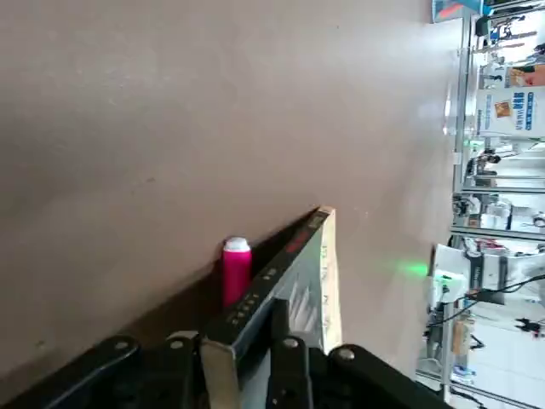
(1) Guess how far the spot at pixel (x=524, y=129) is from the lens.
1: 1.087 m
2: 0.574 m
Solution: 1
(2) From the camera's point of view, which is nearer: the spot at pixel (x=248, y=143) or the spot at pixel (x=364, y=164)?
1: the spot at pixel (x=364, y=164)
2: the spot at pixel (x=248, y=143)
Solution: 2
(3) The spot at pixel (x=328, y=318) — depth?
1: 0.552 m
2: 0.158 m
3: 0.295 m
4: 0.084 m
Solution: 3
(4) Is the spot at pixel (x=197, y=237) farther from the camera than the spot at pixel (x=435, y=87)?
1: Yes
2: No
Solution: 2
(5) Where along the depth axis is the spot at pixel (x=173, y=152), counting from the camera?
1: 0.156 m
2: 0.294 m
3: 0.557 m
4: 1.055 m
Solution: 1
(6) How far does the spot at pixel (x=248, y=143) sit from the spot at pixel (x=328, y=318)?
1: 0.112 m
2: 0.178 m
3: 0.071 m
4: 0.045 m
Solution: 2
